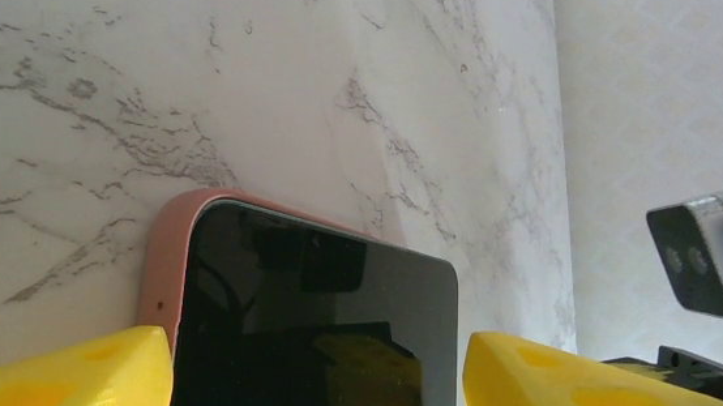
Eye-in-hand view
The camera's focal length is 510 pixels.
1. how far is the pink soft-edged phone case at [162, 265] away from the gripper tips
1.4 in from the fingertips.
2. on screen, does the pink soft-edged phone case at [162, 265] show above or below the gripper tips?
In the image, the pink soft-edged phone case at [162, 265] is above the gripper tips.
